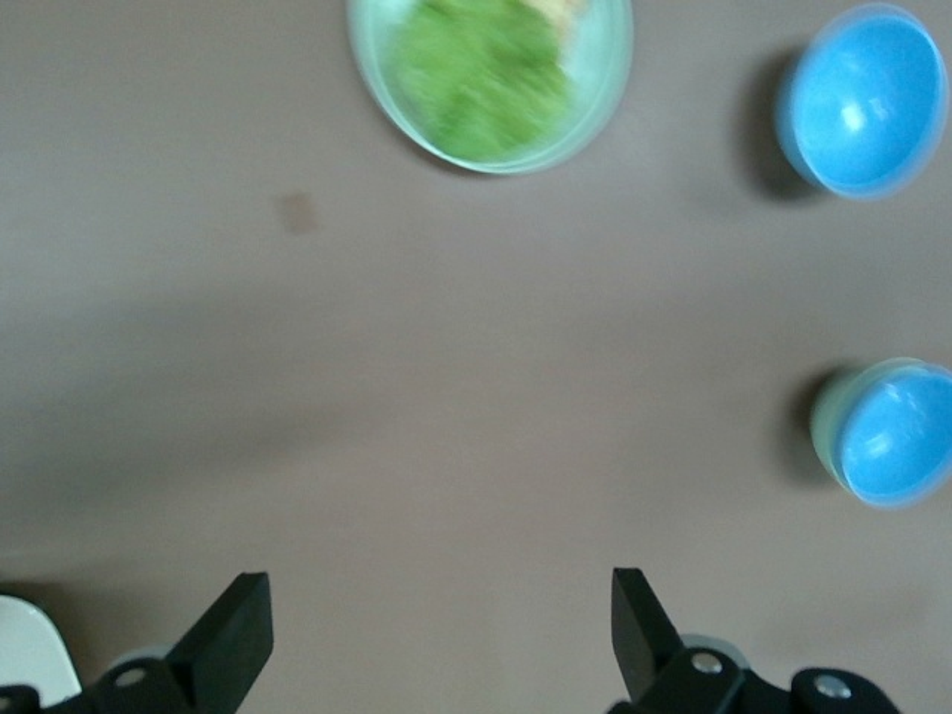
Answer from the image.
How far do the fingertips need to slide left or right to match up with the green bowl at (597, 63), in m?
right: 0.100 m
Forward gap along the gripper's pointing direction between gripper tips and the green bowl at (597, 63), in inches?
11.9 in
